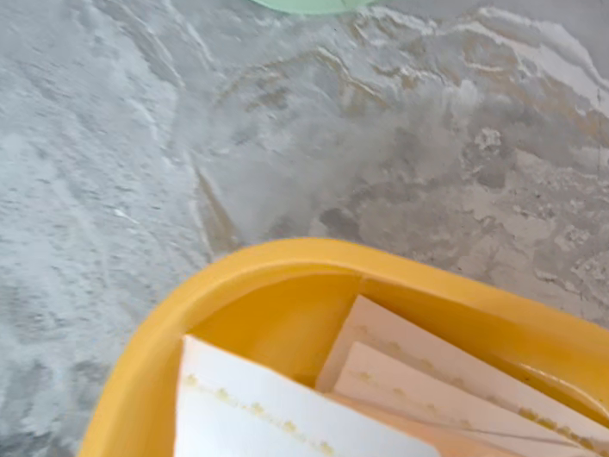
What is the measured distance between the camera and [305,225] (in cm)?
21.6

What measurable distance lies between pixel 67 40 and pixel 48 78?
0.050 ft

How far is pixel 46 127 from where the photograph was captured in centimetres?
25.0

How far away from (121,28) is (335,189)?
0.105 m

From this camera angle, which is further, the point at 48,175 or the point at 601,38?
the point at 48,175

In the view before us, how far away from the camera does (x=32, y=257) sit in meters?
0.245

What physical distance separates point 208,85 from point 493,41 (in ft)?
0.357

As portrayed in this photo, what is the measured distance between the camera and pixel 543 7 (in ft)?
0.646

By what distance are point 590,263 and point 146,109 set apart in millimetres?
173

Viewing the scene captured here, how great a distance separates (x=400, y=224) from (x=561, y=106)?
0.233 ft

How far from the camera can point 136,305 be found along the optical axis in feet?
0.758

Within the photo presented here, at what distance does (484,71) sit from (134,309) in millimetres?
149

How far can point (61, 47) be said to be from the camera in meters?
0.253

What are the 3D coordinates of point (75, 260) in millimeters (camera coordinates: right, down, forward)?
(-78, 10, 240)

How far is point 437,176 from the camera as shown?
0.666 ft

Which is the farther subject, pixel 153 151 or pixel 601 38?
pixel 153 151

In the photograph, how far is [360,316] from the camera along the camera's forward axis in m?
0.186

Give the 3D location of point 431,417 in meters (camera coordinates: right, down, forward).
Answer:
(0.040, 0.054, 0.177)

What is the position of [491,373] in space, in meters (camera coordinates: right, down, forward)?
(0.058, 0.042, 0.172)

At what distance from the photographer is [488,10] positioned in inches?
7.99
